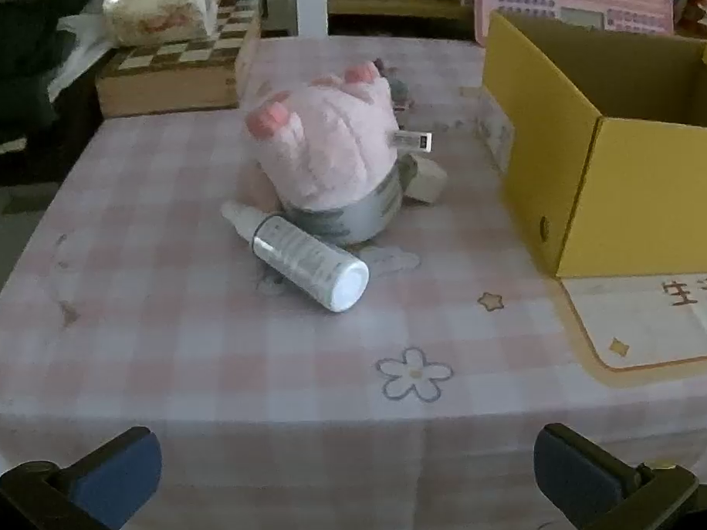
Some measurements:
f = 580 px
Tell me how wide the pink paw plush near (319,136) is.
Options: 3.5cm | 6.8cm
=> 6.8cm
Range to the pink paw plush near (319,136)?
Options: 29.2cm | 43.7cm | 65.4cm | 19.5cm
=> 29.2cm
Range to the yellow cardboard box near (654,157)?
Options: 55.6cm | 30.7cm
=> 30.7cm
